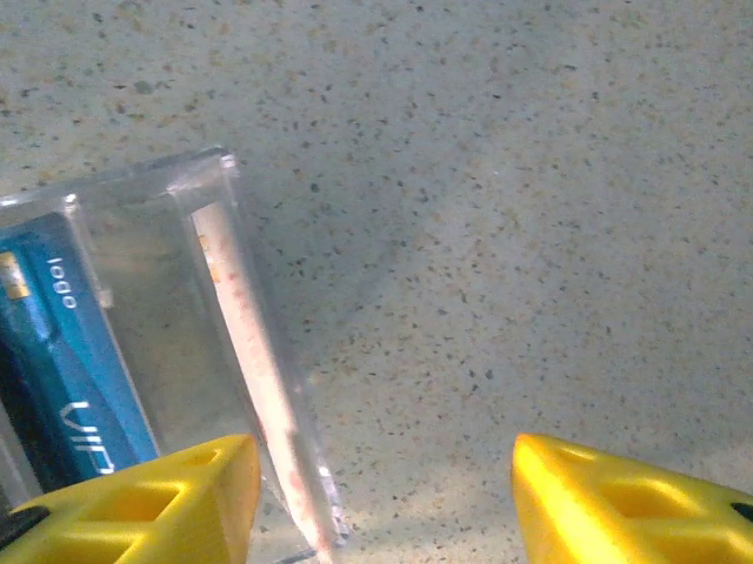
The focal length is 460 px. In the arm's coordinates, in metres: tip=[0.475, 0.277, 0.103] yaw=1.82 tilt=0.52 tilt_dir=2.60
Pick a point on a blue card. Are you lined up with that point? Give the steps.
Blue card: at (71, 353)
Where the gripper would land: (296, 357)
Offset right in the picture ≈ -0.062 m
Offset up in the picture ≈ 0.019 m
Picture right, in the arm's axes = (cos(yaw), sin(yaw)) = (cos(1.82), sin(1.82)) = (-0.247, 0.969)
Picture up, in the arm's axes = (-sin(yaw), cos(yaw)) = (-0.969, -0.247)
Move = offset right * picture right + offset up * picture up = -0.062 * (-0.247, 0.969) + 0.019 * (-0.969, -0.247) = (-0.003, -0.065) m
Goal = tip + move = (0.475, 0.277) + (-0.003, -0.065) = (0.472, 0.212) m
Length of the move = sqrt((-0.003)^2 + (-0.065)^2) = 0.065 m
Lined up (within 0.02 m)? 0.065 >= 0.02, so no
